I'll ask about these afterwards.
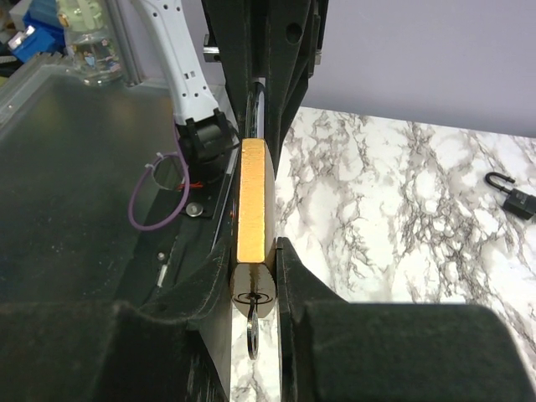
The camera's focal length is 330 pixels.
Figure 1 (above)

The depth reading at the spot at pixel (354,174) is 66.6 centimetres.
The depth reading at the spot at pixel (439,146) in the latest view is 72.9 centimetres.
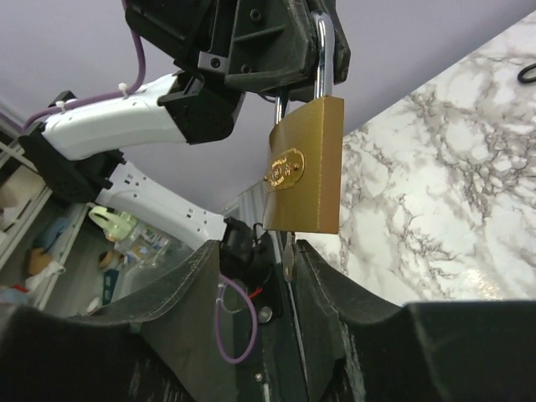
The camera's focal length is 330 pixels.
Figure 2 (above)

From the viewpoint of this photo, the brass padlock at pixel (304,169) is 12.5 centimetres away.
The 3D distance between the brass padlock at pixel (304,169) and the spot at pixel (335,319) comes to 7.2 centimetres.
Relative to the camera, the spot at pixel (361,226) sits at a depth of 57.8 centimetres.
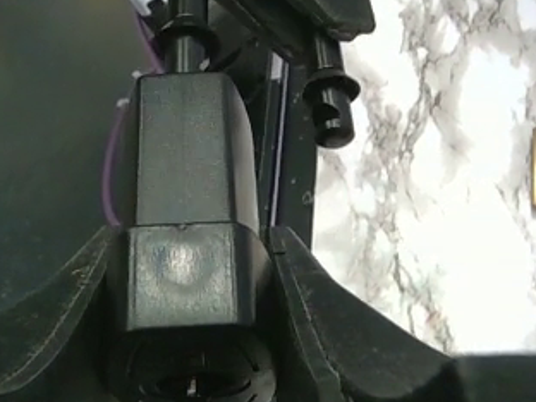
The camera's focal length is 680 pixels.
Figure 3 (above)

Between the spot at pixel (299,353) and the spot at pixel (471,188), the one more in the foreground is the spot at pixel (299,353).
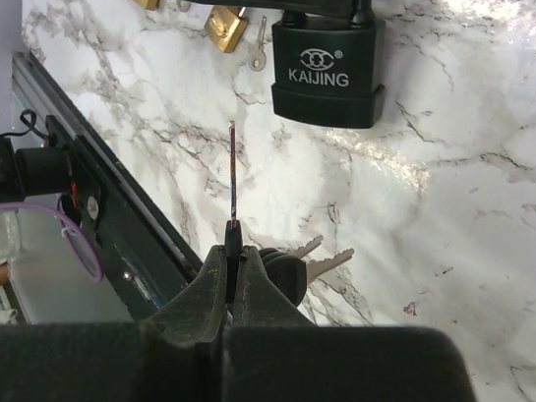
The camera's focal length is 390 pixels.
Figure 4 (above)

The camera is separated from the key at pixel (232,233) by 14.1 centimetres.
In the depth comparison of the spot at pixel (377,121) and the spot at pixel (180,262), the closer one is the spot at pixel (377,121).
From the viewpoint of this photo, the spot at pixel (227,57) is 28.2 centimetres away.
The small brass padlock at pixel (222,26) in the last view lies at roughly 26.3 centimetres from the camera.
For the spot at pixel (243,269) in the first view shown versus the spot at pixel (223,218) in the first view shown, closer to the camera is the spot at pixel (243,269) in the first view shown.
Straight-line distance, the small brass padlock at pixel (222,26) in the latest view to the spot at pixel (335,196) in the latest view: 14.0 centimetres.
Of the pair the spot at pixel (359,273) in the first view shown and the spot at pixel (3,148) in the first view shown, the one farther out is the spot at pixel (3,148) in the first view shown.
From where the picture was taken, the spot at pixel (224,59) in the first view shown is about 17.0 centimetres away.
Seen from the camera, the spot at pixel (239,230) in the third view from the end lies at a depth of 57.2 centimetres.
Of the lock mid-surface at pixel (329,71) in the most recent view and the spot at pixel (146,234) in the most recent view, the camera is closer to the lock mid-surface at pixel (329,71) in the most recent view.
